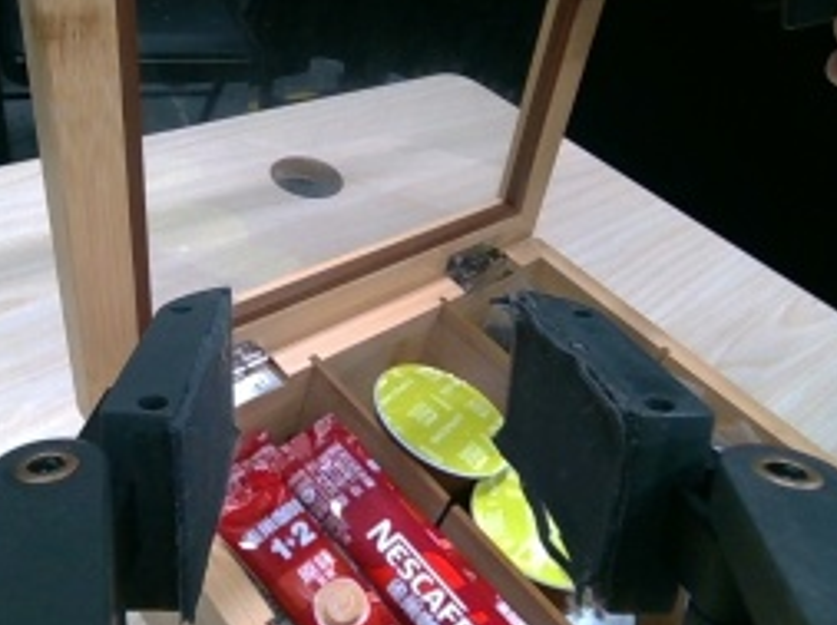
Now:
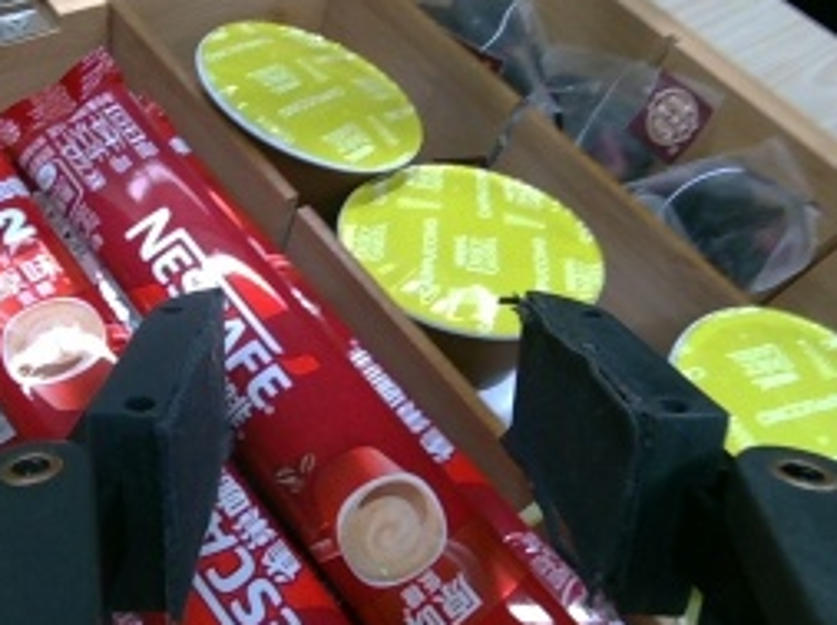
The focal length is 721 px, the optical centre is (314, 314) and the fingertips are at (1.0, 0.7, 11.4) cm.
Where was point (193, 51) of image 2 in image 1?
[371, 397]
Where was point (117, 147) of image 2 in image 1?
[352, 479]
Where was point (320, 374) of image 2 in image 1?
[489, 622]
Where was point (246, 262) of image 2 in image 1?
[429, 547]
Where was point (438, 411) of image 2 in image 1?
out of view
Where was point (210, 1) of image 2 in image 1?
[367, 350]
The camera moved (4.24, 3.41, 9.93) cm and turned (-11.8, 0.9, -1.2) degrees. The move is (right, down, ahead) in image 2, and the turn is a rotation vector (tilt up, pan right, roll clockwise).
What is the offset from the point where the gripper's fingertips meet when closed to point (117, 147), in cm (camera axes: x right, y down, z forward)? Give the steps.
In image 1: (352, 479)
Lens distortion: small
Corrected for the turn = (352, 479) rotated by (11.8, -0.9, 1.2) degrees = (338, 328)
Disparity in x = 338 - 117 = 221 px
Pixels from centre = 338 - 314 = 24 px
Depth = (focal length * move right - pixels from centre * move ahead) / disparity = (721 * 4.24 - 24 * 9.93) / 221 = (3057.04 - 238.32) / 221 = 2818.72 / 221 = 12.8 cm
Right of the camera = (x - centre x) * depth / focal length = (117 - 314) * 12.8 / 721 = -3.5 cm
Down from the camera = (y - centre y) * depth / focal length = (147 - 314) * 12.8 / 721 = -3.0 cm
From the fingertips = (right, down, depth) - fingertips = (-3.5, -3.0, 12.8) - (1.0, 0.7, 11.4) = (-4.5, -3.7, 1.4) cm
If I closed now, would that point be between the fingertips? no
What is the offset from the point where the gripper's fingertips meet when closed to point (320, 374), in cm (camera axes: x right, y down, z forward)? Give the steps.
In image 1: (489, 622)
Lens distortion: small
Corrected for the turn = (489, 622) rotated by (11.8, -0.9, 1.2) degrees = (462, 461)
Disparity in x = 462 - 320 = 142 px
Pixels from centre = 462 - 314 = 148 px
Depth = (focal length * move right - pixels from centre * move ahead) / disparity = (721 * 4.24 - 148 * 9.93) / 142 = (3057.04 - 1469.64) / 142 = 1587.4 / 142 = 11.2 cm
Right of the camera = (x - centre x) * depth / focal length = (320 - 314) * 11.2 / 721 = 0.1 cm
Down from the camera = (y - centre y) * depth / focal length = (374 - 314) * 11.2 / 721 = 0.9 cm
From the fingertips = (right, down, depth) - fingertips = (0.1, 0.9, 11.2) - (1.0, 0.7, 11.4) = (-0.9, 0.2, -0.2) cm
If I closed now, would that point be between the fingertips? yes
